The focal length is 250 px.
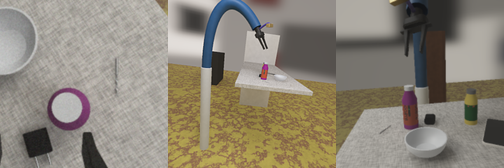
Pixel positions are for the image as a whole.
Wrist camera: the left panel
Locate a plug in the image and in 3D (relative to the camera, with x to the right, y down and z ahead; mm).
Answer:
(38, 144), at (-66, 88, 356)

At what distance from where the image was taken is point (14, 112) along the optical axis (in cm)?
38.7

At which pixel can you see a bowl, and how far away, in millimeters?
[4,40], 398 millimeters

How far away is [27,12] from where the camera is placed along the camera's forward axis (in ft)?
1.344

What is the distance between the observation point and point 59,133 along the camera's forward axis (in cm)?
38.4

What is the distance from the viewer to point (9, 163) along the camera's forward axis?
0.376 m

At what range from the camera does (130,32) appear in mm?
408

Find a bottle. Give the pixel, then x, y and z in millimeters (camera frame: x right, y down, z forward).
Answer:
(68, 109), at (-16, 25, 250)
